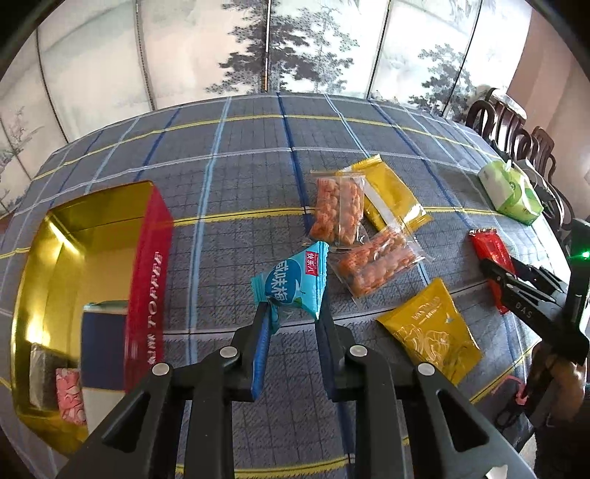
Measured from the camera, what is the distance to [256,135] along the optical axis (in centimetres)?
29.0

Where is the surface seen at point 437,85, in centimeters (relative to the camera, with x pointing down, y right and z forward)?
(-84.6, 73.4, 75.7)

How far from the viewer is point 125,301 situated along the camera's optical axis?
5.31 inches

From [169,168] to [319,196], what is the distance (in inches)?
7.57

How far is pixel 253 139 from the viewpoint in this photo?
0.283 metres

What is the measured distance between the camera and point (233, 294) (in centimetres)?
16.7

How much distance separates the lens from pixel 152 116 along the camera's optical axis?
33.8 centimetres

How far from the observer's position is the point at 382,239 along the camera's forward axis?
0.604 ft

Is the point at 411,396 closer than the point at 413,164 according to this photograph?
Yes

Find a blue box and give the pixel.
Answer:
(103, 332)

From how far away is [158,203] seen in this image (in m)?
0.163

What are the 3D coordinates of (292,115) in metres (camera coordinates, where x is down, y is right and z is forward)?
(-0.228, -0.002, 0.335)

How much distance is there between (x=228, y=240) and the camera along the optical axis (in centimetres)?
19.3

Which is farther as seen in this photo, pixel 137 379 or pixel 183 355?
pixel 183 355

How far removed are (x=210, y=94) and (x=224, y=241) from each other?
846 mm

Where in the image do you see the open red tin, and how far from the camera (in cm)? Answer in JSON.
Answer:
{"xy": [147, 273], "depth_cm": 13.4}

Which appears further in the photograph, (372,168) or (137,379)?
(372,168)

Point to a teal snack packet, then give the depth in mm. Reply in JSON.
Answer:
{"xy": [295, 282], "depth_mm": 105}

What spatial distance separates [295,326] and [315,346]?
21 millimetres

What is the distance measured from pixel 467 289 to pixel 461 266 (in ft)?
0.092
